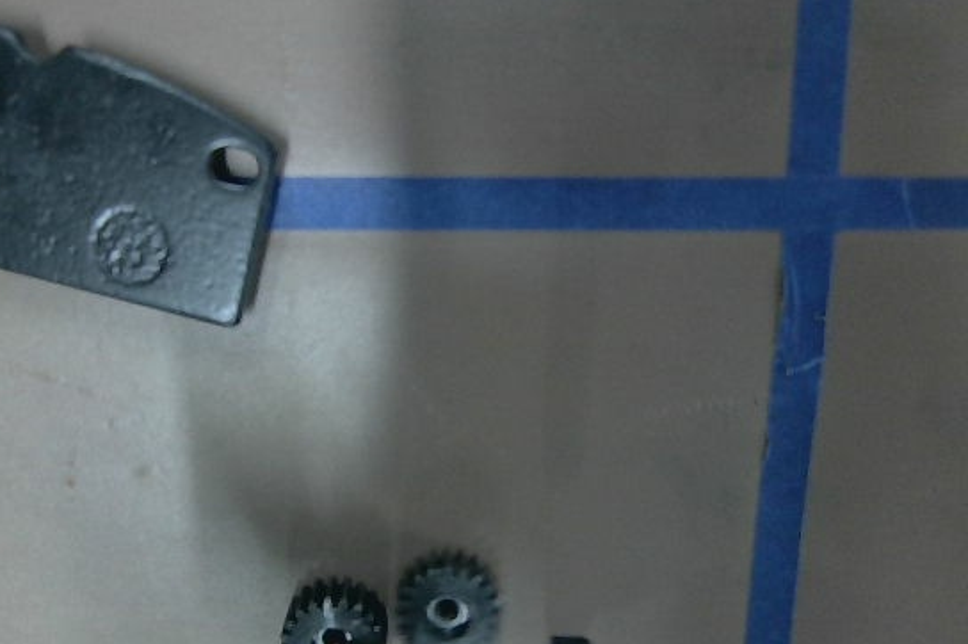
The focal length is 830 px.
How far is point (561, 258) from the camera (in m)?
0.162
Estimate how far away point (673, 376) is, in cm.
16.7
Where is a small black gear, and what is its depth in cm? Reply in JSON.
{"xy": [447, 593], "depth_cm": 17.2}
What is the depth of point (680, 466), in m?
0.171
